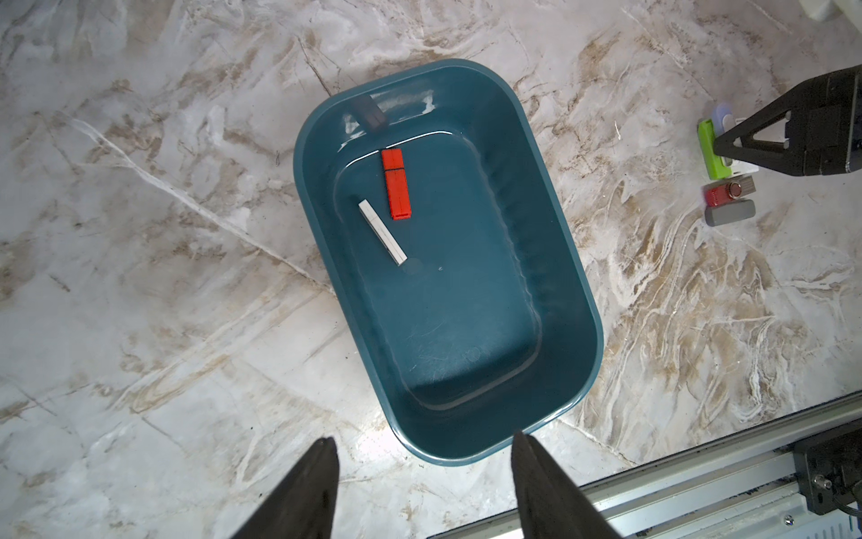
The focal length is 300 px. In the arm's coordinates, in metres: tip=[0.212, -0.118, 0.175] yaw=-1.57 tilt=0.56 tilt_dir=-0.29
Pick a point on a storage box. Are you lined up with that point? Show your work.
Storage box: at (559, 261)
Where the gripper would land: (393, 355)
Error right in the image ≈ 0.121 m
Error up in the image ≈ 0.070 m
Image right, in the arm's axes = (cos(yaw), sin(yaw)) = (cos(-1.57), sin(-1.57)) = (0.001, -1.000)
Image up, in the arm's axes = (-sin(yaw), cos(yaw)) = (1.000, 0.001)
Move = error right · image right + error up · image up = 0.121 · (0.001, -1.000) + 0.070 · (1.000, 0.001) = (0.070, -0.121) m
Target = tip + move = (0.212, -0.118) + (0.070, -0.121) = (0.282, -0.239) m
Distance to move = √(0.070² + (-0.121)²) = 0.140 m
Lined up (within 0.02 m)? 0.140 ≥ 0.02, so no
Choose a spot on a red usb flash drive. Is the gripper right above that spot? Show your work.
Red usb flash drive: at (396, 187)
Where the gripper would land: (393, 355)
Error right in the image ≈ 0.001 m
Error up in the image ≈ 0.130 m
Image right, in the arm's axes = (cos(yaw), sin(yaw)) = (cos(-1.57), sin(-1.57)) = (0.001, -1.000)
Image up, in the arm's axes = (-sin(yaw), cos(yaw)) = (1.000, 0.001)
Move = error right · image right + error up · image up = 0.001 · (0.001, -1.000) + 0.130 · (1.000, 0.001) = (0.130, -0.001) m
Target = tip + move = (0.212, -0.118) + (0.130, -0.001) = (0.342, -0.119) m
Distance to move = √(0.130² + (-0.001)²) = 0.130 m
Lined up (within 0.02 m)? 0.130 ≥ 0.02, so no
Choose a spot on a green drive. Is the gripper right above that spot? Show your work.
Green drive: at (714, 149)
Where the gripper would land: (393, 355)
Error right in the image ≈ 0.321 m
Error up in the image ≈ 0.184 m
Image right, in the arm's axes = (cos(yaw), sin(yaw)) = (cos(-1.57), sin(-1.57)) = (0.001, -1.000)
Image up, in the arm's axes = (-sin(yaw), cos(yaw)) = (1.000, 0.001)
Move = error right · image right + error up · image up = 0.321 · (0.001, -1.000) + 0.184 · (1.000, 0.001) = (0.184, -0.321) m
Target = tip + move = (0.212, -0.118) + (0.184, -0.321) = (0.396, -0.439) m
Distance to move = √(0.184² + (-0.321)²) = 0.370 m
Lined up (within 0.02 m)? 0.370 ≥ 0.02, so no
